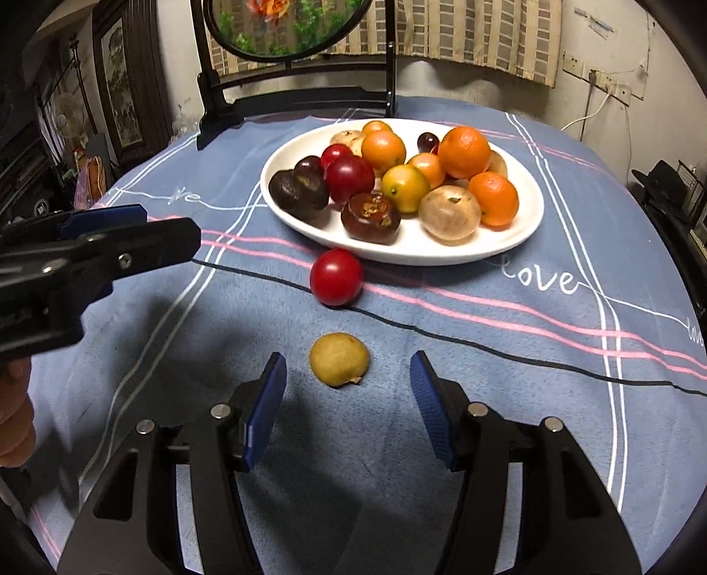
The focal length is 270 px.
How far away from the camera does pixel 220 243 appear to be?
207mm

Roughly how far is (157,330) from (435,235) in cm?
21.0

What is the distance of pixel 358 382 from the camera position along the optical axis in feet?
0.436

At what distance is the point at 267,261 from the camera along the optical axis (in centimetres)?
18.7

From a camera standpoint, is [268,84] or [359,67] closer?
[359,67]

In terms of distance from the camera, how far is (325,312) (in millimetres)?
161

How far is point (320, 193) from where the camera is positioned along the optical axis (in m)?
0.176

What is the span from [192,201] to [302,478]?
0.280m

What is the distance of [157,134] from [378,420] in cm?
163.4

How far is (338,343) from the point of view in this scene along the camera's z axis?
0.415 feet

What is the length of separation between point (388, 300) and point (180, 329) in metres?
0.141

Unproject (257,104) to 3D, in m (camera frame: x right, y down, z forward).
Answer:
(-0.169, -0.337, 0.391)

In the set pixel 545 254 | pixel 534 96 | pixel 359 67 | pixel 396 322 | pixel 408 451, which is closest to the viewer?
pixel 408 451

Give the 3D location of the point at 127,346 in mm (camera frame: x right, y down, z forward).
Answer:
(-166, 43, 148)

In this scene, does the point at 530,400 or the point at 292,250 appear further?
the point at 292,250

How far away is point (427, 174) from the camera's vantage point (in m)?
0.206

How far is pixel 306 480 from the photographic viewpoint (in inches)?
4.02

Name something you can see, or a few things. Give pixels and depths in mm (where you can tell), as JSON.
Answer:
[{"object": "small yellow-brown fruit", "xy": [339, 359], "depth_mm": 124}, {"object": "white plate", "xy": [525, 220]}, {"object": "red tomato", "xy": [335, 278], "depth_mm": 149}]
